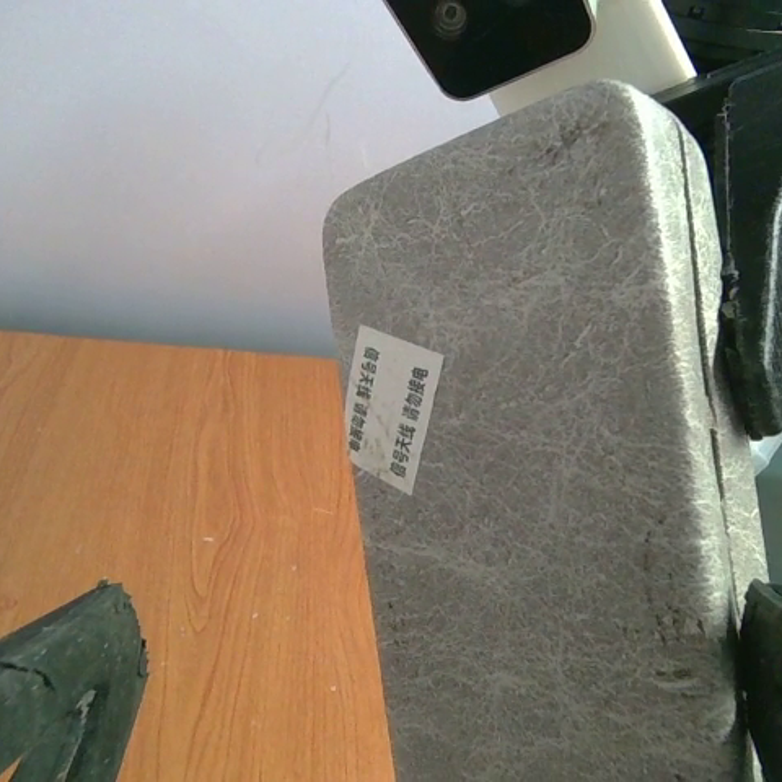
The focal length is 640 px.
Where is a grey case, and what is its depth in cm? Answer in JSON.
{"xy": [566, 562], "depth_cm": 9.8}
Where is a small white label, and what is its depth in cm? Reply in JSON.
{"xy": [395, 373], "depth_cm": 11.2}
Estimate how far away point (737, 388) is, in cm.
10.0
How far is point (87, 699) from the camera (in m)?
0.081
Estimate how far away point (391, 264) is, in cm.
11.1
